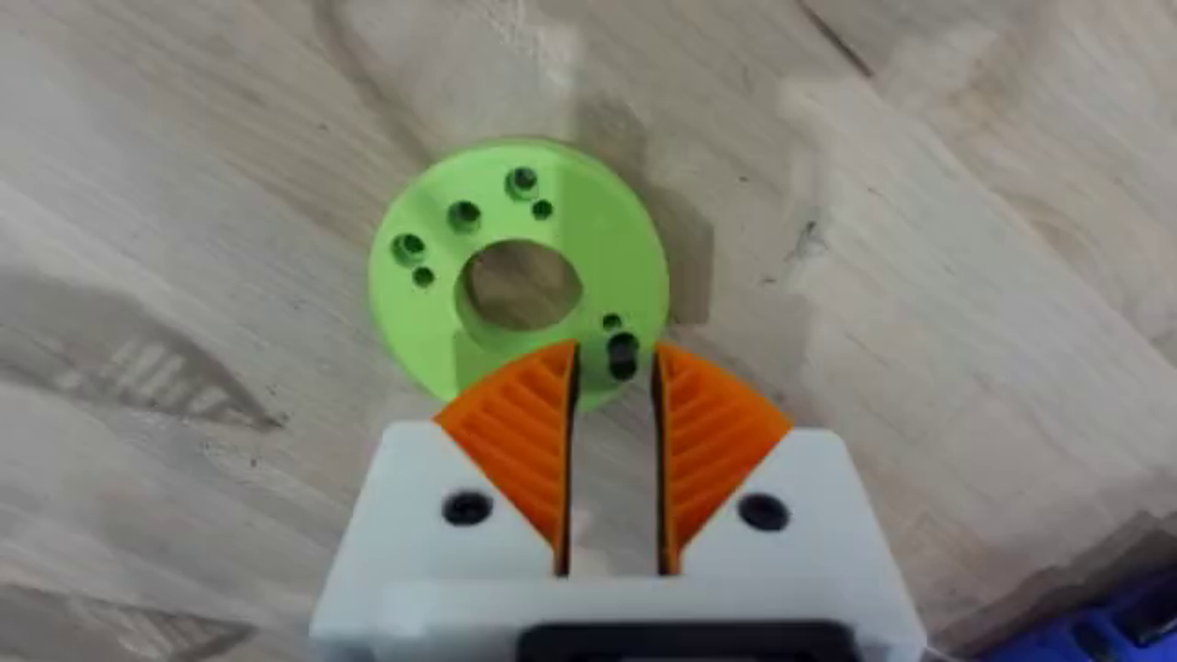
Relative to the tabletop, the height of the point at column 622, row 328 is 2.1 in.
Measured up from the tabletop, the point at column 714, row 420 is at 3.4 in.
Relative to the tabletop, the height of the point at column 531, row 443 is 3.6 in.
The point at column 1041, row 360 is 0.0 in above the tabletop.
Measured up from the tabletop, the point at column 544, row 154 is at 0.8 in.
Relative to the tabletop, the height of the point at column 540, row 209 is 0.6 in.
